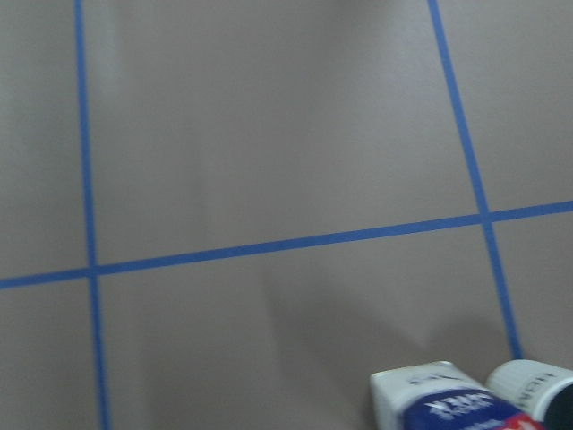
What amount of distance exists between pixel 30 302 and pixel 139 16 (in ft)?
1.10

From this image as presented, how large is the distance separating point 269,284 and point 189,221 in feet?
0.35

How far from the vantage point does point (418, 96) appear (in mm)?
434

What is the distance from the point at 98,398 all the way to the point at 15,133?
0.30 meters

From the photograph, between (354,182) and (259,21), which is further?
(259,21)

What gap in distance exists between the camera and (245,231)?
0.42 meters

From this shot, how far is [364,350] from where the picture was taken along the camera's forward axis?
0.40 meters

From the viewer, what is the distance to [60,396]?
41.1cm

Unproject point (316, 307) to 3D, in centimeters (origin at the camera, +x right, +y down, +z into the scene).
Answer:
(2.9, 8.8, 40.7)

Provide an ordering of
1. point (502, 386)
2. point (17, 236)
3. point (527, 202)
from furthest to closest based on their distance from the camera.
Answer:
point (17, 236), point (527, 202), point (502, 386)

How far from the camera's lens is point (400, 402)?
32.2 cm

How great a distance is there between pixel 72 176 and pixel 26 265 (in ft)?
0.34

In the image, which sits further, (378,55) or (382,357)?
(378,55)

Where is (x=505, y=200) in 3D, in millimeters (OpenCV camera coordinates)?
(215, -17, 409)

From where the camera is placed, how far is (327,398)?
0.39 meters

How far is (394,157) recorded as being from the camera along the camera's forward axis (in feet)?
1.39

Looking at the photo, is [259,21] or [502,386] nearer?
[502,386]

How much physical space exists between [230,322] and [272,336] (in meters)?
0.04

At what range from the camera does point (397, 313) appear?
0.40m

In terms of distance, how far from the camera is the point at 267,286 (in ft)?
1.36

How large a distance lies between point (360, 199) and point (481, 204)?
11.8 centimetres

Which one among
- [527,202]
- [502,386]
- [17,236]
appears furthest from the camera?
[17,236]

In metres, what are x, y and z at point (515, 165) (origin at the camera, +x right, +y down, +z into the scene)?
(0.227, -0.052, 0.414)
